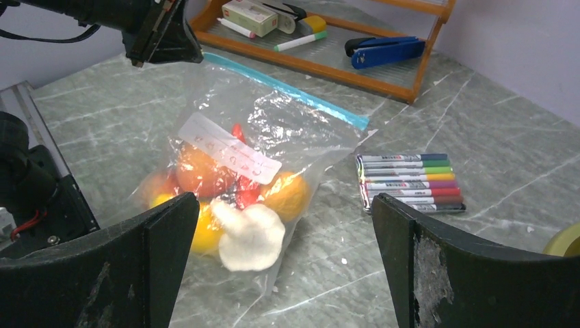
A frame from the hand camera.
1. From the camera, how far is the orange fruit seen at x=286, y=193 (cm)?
That's 36.2 cm.
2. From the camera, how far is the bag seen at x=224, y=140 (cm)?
That's 36.9 cm.
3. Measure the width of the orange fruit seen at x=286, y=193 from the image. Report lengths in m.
0.057 m, roughly.
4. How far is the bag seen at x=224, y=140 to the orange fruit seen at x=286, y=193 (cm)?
Just about 10.1 cm.
